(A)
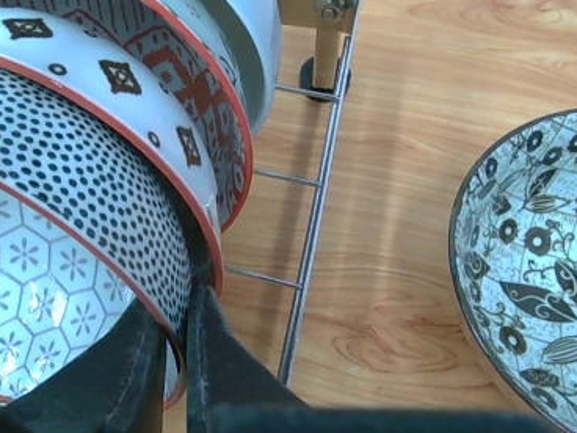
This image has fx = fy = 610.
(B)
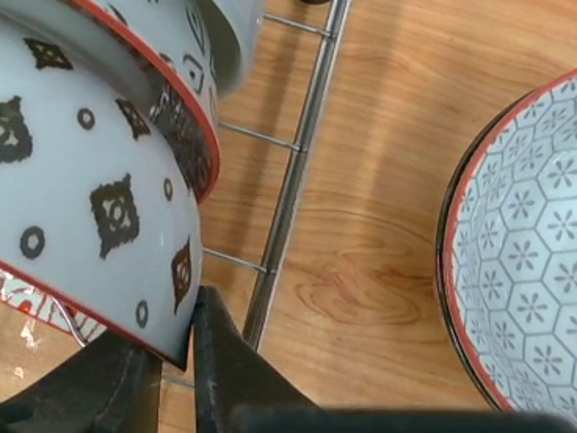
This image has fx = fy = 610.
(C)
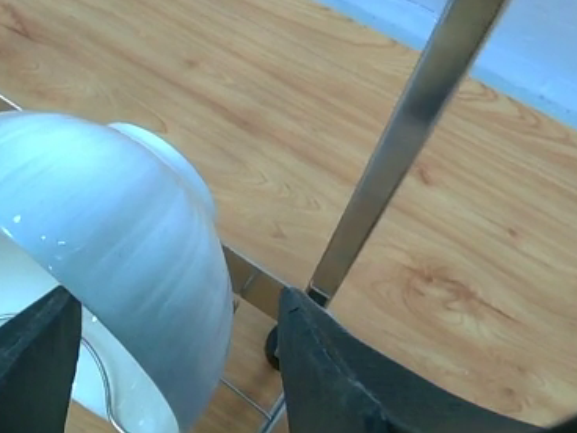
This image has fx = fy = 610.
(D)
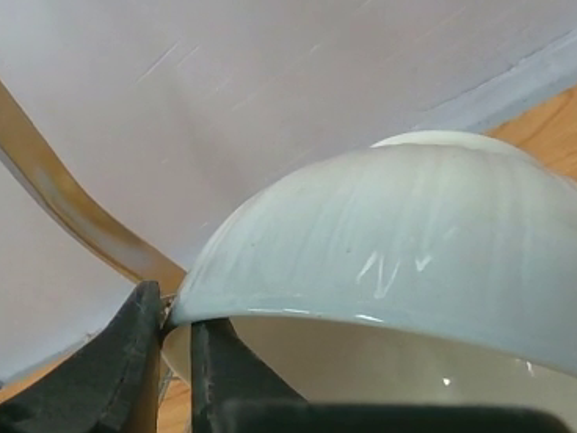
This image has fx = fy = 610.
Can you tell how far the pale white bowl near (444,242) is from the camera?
9.9 cm
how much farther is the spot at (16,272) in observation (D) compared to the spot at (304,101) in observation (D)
15.9 cm
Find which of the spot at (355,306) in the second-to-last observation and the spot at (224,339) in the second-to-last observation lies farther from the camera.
The spot at (355,306) in the second-to-last observation
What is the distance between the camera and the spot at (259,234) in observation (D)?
11.3 cm
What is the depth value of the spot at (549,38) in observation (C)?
39.7 cm
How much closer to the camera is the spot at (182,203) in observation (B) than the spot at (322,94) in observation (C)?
25.1 cm
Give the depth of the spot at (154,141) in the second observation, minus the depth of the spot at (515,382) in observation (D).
-6.9 cm
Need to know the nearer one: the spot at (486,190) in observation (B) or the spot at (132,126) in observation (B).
The spot at (132,126) in observation (B)
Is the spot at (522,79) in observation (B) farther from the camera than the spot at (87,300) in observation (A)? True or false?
True
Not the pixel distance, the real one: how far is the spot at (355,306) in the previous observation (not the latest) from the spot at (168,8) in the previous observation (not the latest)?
22.4 cm
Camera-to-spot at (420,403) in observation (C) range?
8.2 cm
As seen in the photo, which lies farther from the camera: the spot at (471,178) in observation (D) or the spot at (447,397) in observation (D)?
The spot at (447,397) in observation (D)
